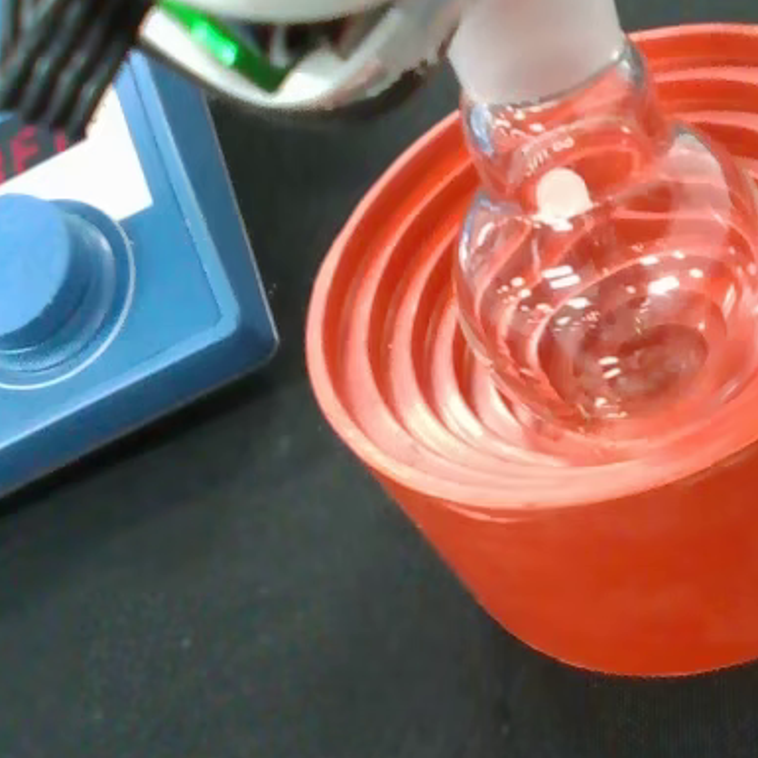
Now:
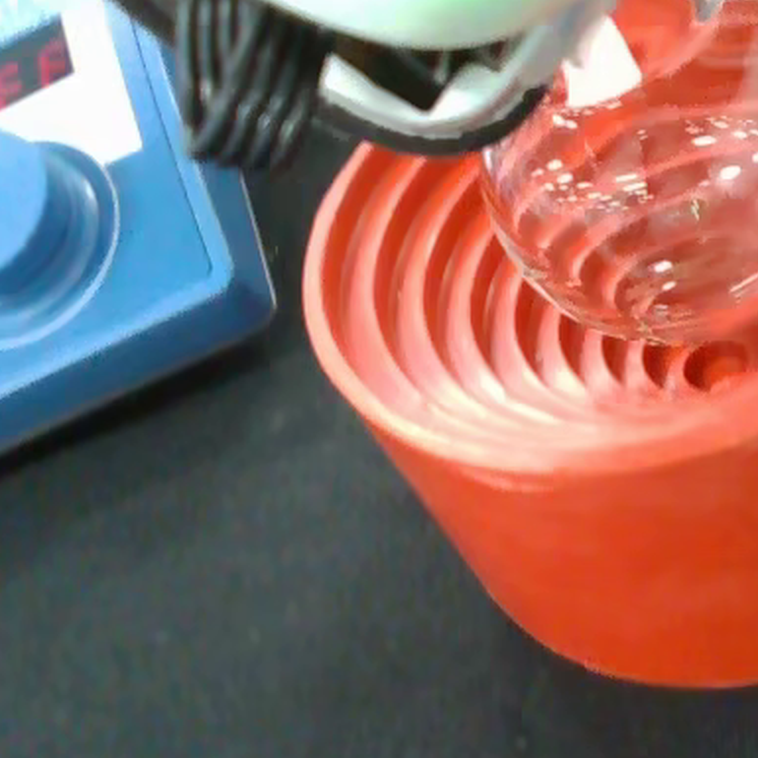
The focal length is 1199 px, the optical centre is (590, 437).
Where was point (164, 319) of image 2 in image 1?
[178, 360]
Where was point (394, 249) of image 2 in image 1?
[385, 304]
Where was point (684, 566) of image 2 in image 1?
[637, 577]
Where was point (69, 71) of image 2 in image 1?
[83, 137]
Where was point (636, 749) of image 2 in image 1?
[605, 732]
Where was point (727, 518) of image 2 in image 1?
[671, 538]
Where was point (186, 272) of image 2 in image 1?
[196, 319]
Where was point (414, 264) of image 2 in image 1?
[403, 317]
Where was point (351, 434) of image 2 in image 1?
[349, 458]
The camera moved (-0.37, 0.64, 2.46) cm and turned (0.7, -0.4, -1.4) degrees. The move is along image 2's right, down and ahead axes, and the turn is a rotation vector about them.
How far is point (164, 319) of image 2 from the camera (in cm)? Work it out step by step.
Same point in image 1: (178, 360)
Lens distortion: small
With the camera's turn undone = (178, 360) rotated by (-0.7, 0.4, 1.4) degrees = (189, 365)
Parallax in y = 365 − 319 = 46 px
Pixels from centre = 365 − 437 = -72 px
Depth = (focal length × move down − pixels from centre × move ahead) / parallax = (1199 × 0.64 − (-72) × 2.46) / 46 = (767.36 − (-177.12)) / 46 = 944.48 / 46 = 20.5 cm
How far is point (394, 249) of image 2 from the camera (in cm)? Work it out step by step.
Same point in image 1: (385, 304)
Lens distortion: small
With the camera's turn undone = (385, 304) rotated by (-0.7, 0.4, 1.4) degrees = (397, 314)
Parallax in y = 314 − 249 = 65 px
Pixels from centre = 314 − 437 = -123 px
Depth = (focal length × move down − pixels from centre × move ahead) / parallax = (1199 × 0.64 − (-123) × 2.46) / 65 = (767.36 − (-302.58)) / 65 = 1069.94 / 65 = 16.5 cm
